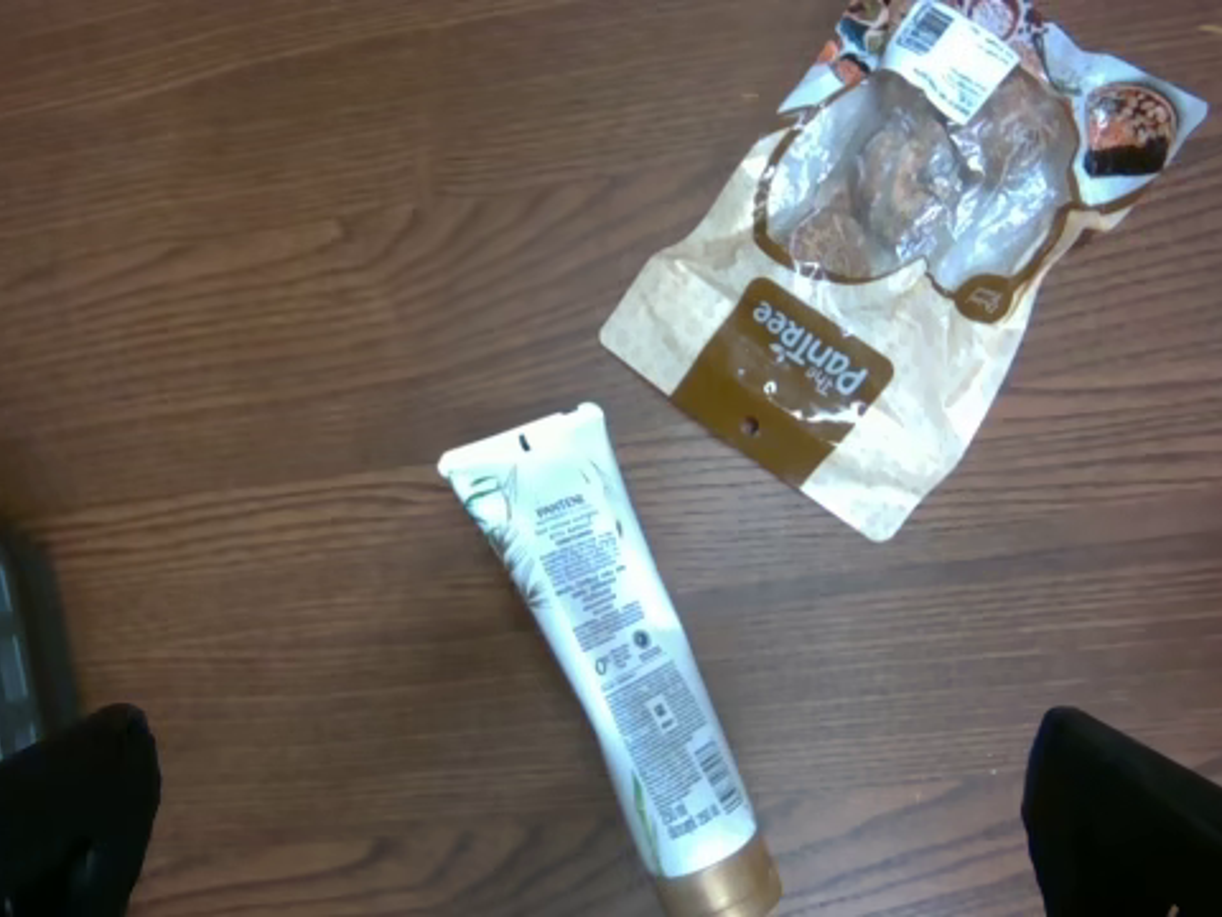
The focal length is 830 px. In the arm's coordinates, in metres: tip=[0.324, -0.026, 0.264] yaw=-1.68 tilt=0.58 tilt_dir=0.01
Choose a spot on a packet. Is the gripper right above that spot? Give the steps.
Packet: pixel (821, 322)
Going straight down, the gripper lands at: (624, 616)
Offset right in the image ≈ 0.084 m
Offset up in the image ≈ 0.125 m
Image right, in the arm's axes = (cos(yaw), sin(yaw)) = (cos(-1.68), sin(-1.68)) = (-0.109, -0.994)
Image up, in the arm's axes = (-sin(yaw), cos(yaw)) = (0.994, -0.109)
Move = offset right × image right + offset up × image up = 0.084 × (-0.109, -0.994) + 0.125 × (0.994, -0.109) = (0.115, -0.097) m
New position = tip + move = (0.324, -0.026) + (0.115, -0.097) = (0.439, -0.123) m
Length of the move = √(0.115² + (-0.097)²) = 0.150 m
Lined up (within 0.02 m)? 0.150 ≥ 0.02, so no
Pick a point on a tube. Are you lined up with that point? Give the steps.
Tube: pixel (538, 485)
Going straight down, the gripper lands at: (624, 616)
Offset right in the image ≈ -0.036 m
Offset up in the image ≈ 0.053 m
Image right, in the arm's axes = (cos(yaw), sin(yaw)) = (cos(-1.68), sin(-1.68)) = (-0.109, -0.994)
Image up, in the arm's axes = (-sin(yaw), cos(yaw)) = (0.994, -0.109)
Move = offset right × image right + offset up × image up = -0.036 × (-0.109, -0.994) + 0.053 × (0.994, -0.109) = (0.057, 0.030) m
New position = tip + move = (0.324, -0.026) + (0.057, 0.030) = (0.381, 0.004) m
Length of the move = √(0.057² + 0.030²) = 0.064 m
Lined up (within 0.02 m)? 0.064 ≥ 0.02, so no
